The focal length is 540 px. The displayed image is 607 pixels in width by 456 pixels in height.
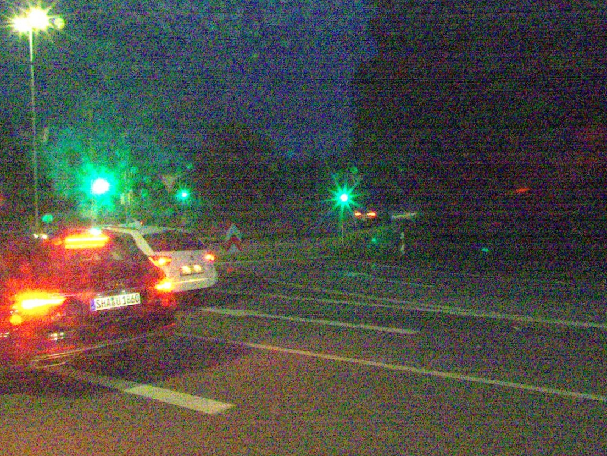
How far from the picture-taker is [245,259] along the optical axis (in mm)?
21448

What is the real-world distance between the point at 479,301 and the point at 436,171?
1493cm

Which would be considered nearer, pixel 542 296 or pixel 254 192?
pixel 542 296

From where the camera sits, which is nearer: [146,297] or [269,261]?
[146,297]

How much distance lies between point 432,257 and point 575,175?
531 centimetres

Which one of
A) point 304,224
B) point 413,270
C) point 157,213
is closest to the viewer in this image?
point 413,270

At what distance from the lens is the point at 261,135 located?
74383mm

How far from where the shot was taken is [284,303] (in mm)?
10109

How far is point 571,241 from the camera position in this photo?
17.3 meters

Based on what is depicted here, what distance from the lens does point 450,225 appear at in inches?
890

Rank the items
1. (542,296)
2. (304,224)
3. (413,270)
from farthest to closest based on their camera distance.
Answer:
(304,224) > (413,270) > (542,296)

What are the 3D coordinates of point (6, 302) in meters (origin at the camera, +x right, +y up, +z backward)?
(-2.53, -0.62, -4.93)

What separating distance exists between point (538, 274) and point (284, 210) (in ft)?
186

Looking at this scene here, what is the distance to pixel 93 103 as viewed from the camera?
17893 mm

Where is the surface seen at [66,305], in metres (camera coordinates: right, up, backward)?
(-2.04, -0.64, -4.92)

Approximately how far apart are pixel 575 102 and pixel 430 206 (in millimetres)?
8605

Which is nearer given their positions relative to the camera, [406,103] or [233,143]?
[406,103]

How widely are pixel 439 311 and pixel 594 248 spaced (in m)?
9.54

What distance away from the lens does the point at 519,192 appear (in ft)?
60.3

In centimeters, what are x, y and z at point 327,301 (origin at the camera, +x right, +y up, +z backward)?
(47, -132, -1017)

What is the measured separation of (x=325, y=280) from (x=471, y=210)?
9717mm

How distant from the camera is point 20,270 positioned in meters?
4.95

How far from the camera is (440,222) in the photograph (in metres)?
24.7
